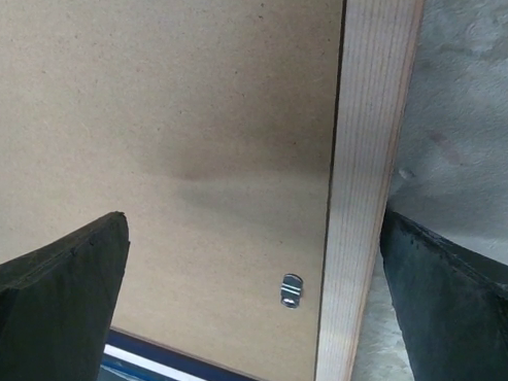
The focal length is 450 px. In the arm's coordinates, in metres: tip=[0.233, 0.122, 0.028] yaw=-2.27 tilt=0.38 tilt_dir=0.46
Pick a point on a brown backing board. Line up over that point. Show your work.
Brown backing board: pixel (75, 41)
Where the gripper would land: (265, 199)
Error right in the picture ≈ -0.066 m
Error up in the picture ≈ 0.049 m
Picture right, in the arm's axes = (cos(yaw), sin(yaw)) = (cos(-2.27), sin(-2.27)) = (-0.644, -0.765)
Picture up, in the arm's axes = (-sin(yaw), cos(yaw)) = (0.765, -0.644)
Move = error right × picture right + error up × picture up = -0.066 × (-0.644, -0.765) + 0.049 × (0.765, -0.644) = (0.080, 0.019) m
Goal = tip + move = (0.233, 0.122) + (0.080, 0.019) = (0.313, 0.141) m
Length of the move = √(0.080² + 0.019²) = 0.082 m
Already lined up (within 0.02 m)? 0.082 ≥ 0.02, so no
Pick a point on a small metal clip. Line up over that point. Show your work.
Small metal clip: pixel (291, 287)
Where the gripper would land: (265, 199)
Error right in the picture ≈ 0.011 m
Error up in the picture ≈ -0.048 m
Picture right, in the arm's axes = (cos(yaw), sin(yaw)) = (cos(-2.27), sin(-2.27)) = (-0.644, -0.765)
Picture up, in the arm's axes = (-sin(yaw), cos(yaw)) = (0.765, -0.644)
Move = error right × picture right + error up × picture up = 0.011 × (-0.644, -0.765) + (-0.048) × (0.765, -0.644) = (-0.044, 0.022) m
Goal = tip + move = (0.233, 0.122) + (-0.044, 0.022) = (0.189, 0.144) m
Length of the move = √((-0.044)² + 0.022²) = 0.049 m
Already lined up (within 0.02 m)? 0.049 ≥ 0.02, so no
